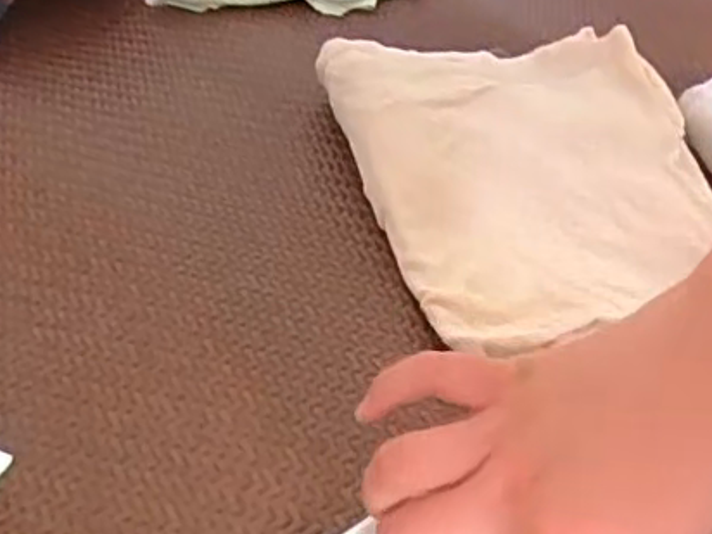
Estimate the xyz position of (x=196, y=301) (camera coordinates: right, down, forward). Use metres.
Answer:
(-0.069, 0.015, 0.421)

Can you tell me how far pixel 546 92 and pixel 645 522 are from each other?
0.310m

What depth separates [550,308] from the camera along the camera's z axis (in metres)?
0.416

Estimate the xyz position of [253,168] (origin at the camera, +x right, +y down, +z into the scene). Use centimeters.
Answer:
(-5.3, -5.1, 50.3)

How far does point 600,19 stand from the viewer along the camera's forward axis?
2.400ft

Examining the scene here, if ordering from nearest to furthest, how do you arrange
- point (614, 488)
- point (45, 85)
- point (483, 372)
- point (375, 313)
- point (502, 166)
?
point (614, 488), point (483, 372), point (375, 313), point (502, 166), point (45, 85)

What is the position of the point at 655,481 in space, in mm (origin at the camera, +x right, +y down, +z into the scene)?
(84, 60, 269)

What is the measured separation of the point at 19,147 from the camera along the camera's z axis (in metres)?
0.498

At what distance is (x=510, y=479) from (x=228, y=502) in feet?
0.363

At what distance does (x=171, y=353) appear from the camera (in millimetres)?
397

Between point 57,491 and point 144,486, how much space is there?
29 mm

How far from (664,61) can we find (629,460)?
473mm

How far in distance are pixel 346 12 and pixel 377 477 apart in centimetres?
43.0

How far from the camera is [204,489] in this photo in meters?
0.347

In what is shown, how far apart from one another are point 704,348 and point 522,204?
20.8 cm

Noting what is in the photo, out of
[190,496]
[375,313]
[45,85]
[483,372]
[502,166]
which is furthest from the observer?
[45,85]

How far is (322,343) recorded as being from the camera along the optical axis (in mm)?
408

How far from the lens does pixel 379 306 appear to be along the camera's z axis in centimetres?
43.4

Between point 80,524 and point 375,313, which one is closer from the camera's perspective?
point 80,524

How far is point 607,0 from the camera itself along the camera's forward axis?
0.728 metres

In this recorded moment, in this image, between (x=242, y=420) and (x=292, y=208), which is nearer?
(x=242, y=420)

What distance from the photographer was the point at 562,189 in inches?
18.61

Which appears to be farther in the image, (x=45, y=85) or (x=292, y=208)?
(x=45, y=85)
